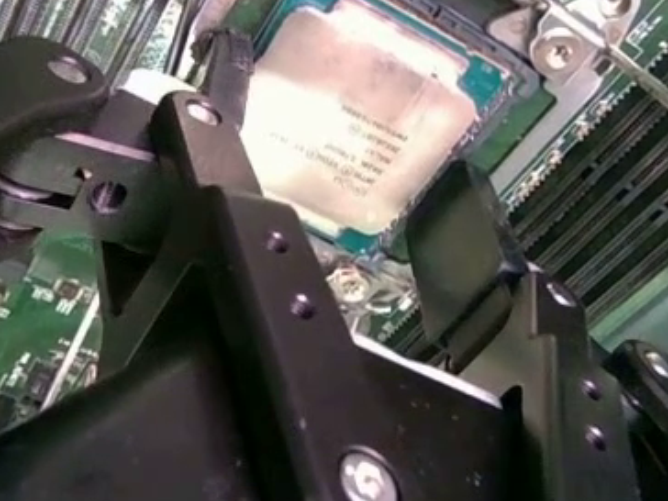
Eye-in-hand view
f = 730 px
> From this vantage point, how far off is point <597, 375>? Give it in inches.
~4.2 inches
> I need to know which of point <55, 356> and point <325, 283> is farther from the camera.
point <55, 356>
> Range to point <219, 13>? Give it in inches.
~5.3 inches
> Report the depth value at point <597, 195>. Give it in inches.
~6.5 inches
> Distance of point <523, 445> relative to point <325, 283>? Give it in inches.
~1.2 inches
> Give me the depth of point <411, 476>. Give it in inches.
~2.8 inches
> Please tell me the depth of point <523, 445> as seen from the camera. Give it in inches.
~3.6 inches
